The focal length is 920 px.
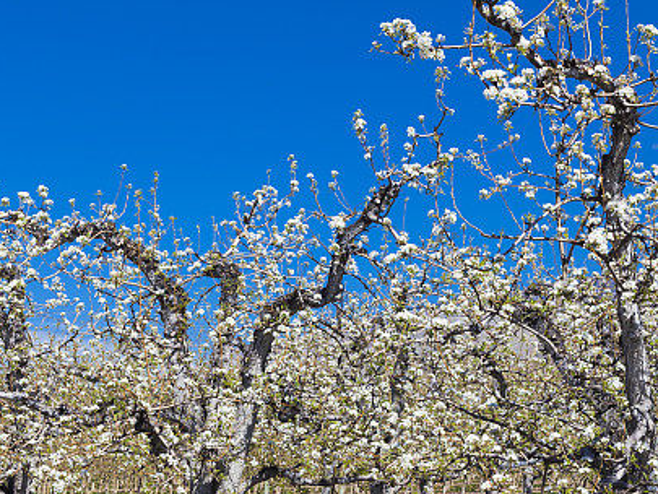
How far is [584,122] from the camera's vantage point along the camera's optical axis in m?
14.7

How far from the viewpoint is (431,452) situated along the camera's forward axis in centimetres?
1627

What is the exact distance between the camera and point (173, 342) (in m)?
26.0

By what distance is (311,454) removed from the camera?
23.7 meters

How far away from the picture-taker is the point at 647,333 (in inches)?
694

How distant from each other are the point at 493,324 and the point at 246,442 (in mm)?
11731

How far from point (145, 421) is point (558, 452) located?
12.9 metres

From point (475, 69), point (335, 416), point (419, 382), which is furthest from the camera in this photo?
point (335, 416)

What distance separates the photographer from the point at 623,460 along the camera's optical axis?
1438 cm

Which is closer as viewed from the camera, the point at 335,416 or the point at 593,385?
the point at 593,385

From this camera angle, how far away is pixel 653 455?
14610 millimetres

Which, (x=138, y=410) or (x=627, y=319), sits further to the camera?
(x=138, y=410)

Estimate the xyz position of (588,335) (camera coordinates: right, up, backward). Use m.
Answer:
(5.13, -1.75, -17.75)

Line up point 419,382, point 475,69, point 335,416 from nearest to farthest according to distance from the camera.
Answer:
point 475,69
point 419,382
point 335,416

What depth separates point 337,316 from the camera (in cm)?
2670

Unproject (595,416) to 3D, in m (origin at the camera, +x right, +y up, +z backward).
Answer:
(4.81, -3.07, -16.19)

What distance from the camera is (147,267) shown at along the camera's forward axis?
2671 cm

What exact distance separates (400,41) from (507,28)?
1801 millimetres

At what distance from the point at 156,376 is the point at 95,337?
10.5ft

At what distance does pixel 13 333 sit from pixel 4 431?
3.85 metres

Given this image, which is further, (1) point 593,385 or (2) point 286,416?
(2) point 286,416

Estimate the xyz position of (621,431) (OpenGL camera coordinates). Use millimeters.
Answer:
(5583, -3530, -17050)

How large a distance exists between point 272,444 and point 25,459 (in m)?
6.87
